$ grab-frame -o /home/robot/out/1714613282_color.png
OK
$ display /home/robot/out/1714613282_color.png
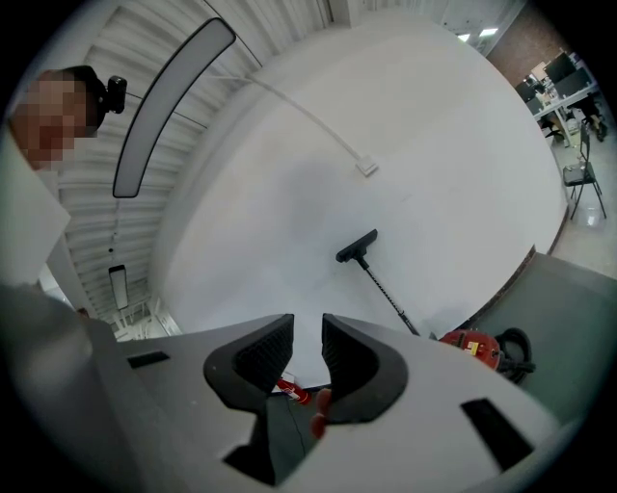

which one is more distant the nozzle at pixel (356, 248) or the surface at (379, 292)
the surface at (379, 292)

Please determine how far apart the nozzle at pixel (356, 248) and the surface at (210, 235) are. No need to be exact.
1162 mm

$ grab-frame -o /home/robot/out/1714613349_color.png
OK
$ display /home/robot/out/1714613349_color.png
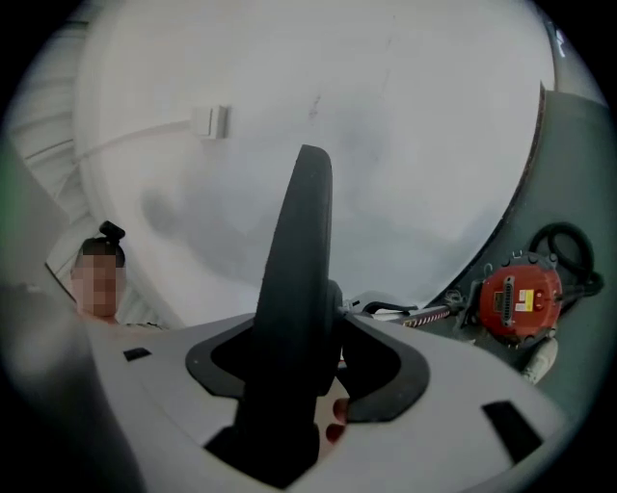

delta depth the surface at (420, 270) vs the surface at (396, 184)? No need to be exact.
197 mm

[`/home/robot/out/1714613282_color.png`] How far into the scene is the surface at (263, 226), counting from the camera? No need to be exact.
950 mm

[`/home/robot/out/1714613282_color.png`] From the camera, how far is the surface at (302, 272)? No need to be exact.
928 mm

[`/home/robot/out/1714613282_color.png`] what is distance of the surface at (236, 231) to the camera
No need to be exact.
1024 mm

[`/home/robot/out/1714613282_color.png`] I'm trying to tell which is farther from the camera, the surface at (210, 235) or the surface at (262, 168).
the surface at (210, 235)

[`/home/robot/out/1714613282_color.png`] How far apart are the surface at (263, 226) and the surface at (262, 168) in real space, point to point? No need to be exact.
398 mm

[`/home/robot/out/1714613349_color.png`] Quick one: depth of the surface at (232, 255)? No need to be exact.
571 mm

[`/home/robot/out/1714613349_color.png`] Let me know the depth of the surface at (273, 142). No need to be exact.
324 mm

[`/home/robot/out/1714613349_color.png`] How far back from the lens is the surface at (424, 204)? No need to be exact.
388 mm

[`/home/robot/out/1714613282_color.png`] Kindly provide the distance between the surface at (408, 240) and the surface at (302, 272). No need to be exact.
663 mm

